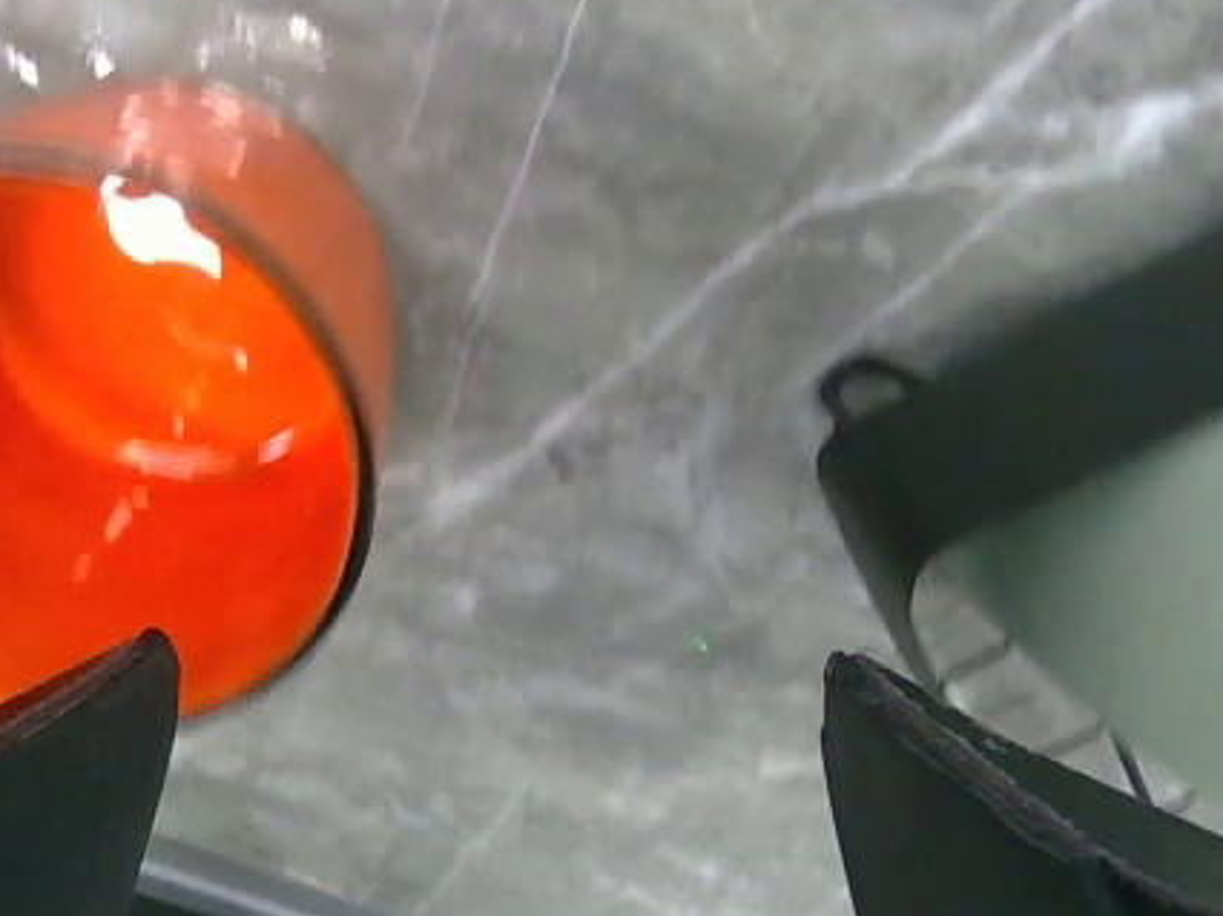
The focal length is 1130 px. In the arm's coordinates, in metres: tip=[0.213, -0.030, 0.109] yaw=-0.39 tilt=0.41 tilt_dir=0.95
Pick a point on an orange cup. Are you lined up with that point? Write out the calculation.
Orange cup: at (44, 394)
Spot straight below the gripper: (472, 400)
Error right in the picture ≈ -0.087 m
Error up in the picture ≈ 0.005 m
Picture right, in the arm's axes = (cos(yaw), sin(yaw)) = (cos(-0.39), sin(-0.39)) = (0.925, -0.380)
Picture up, in the arm's axes = (-sin(yaw), cos(yaw)) = (0.380, 0.925)
Move = error right × picture right + error up × picture up = -0.087 × (0.925, -0.380) + 0.005 × (0.380, 0.925) = (-0.079, 0.038) m
Goal = tip + move = (0.213, -0.030) + (-0.079, 0.038) = (0.134, 0.008) m
Distance to move = √((-0.079)² + 0.038²) = 0.088 m
Lined up (within 0.02 m)? 0.088 ≥ 0.02, so no
